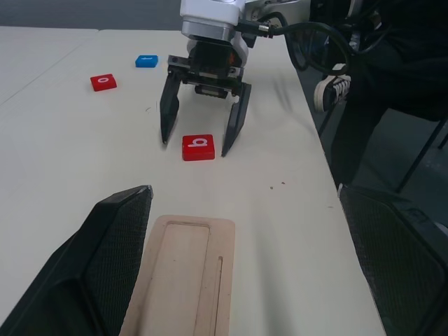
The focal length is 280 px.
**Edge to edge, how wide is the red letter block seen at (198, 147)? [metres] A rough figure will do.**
About 0.03 m.

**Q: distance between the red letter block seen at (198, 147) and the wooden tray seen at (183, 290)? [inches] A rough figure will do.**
About 5 in.

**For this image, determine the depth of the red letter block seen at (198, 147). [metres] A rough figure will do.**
About 0.27 m.

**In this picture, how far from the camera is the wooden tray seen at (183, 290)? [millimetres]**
About 168 mm.

